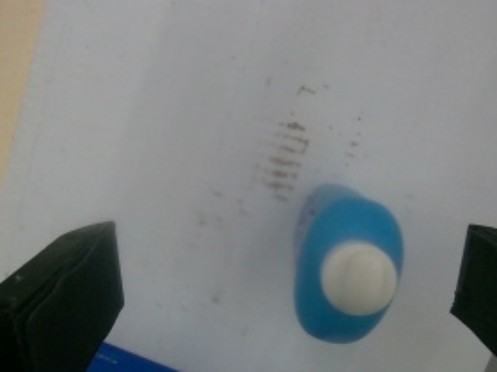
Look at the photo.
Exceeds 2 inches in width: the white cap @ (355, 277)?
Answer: No
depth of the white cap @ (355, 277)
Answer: 16.6 centimetres
